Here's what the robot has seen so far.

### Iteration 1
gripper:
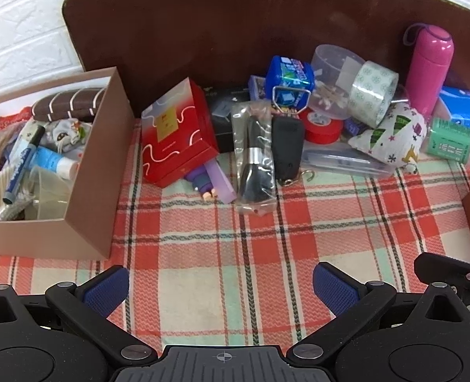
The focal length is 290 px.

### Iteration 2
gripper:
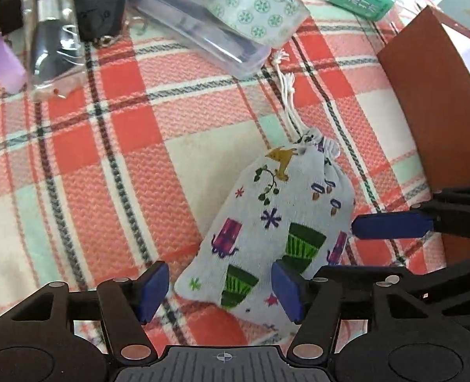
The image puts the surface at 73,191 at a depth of 19 centimetres.
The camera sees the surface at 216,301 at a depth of 18 centimetres.
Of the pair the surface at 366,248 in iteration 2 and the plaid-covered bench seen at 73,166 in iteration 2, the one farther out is the surface at 366,248 in iteration 2.

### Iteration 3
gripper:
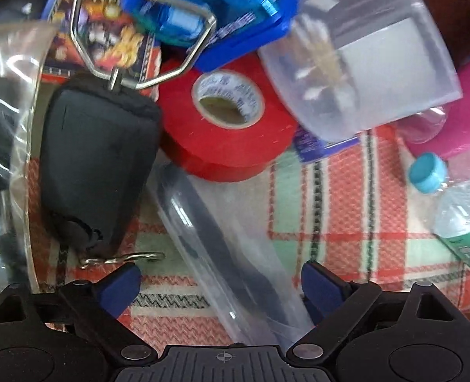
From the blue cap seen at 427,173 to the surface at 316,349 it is 18 centimetres.
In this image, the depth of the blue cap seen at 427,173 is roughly 19 centimetres.
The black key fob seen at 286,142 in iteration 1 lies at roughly 39 centimetres from the camera.

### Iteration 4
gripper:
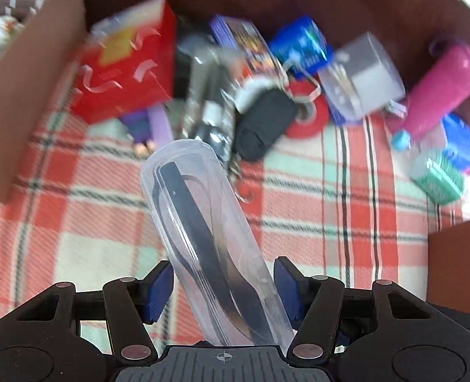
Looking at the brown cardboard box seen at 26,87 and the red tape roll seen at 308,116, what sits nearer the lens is the brown cardboard box.
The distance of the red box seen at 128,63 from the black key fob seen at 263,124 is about 15 centimetres.
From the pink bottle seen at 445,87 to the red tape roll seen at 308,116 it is 21 centimetres.

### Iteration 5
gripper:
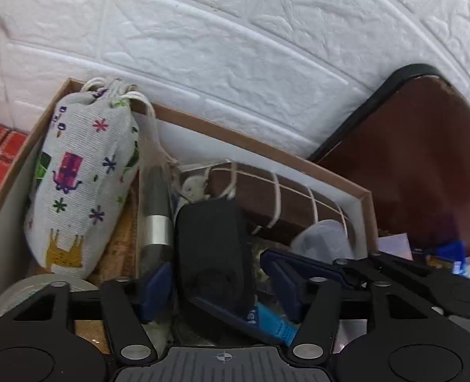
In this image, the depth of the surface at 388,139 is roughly 24 centimetres.
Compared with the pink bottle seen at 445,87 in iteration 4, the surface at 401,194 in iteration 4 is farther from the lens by 8 centimetres.
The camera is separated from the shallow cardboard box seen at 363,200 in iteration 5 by 28 centimetres.
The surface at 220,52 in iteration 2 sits 24 centimetres from the camera.
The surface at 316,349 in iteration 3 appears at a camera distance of 6 centimetres.
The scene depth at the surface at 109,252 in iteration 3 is 13 centimetres.
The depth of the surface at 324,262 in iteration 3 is 19 centimetres.
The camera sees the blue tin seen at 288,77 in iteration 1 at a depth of 36 centimetres.
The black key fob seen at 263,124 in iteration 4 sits 31 centimetres from the camera.
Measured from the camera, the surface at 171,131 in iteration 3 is 12 centimetres away.
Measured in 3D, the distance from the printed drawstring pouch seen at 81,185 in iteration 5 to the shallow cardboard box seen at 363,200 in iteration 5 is 26 centimetres.
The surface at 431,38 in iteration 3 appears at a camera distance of 8 centimetres.
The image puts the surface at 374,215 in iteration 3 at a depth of 20 centimetres.
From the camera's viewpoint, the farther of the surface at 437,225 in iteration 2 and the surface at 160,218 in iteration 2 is the surface at 160,218 in iteration 2.
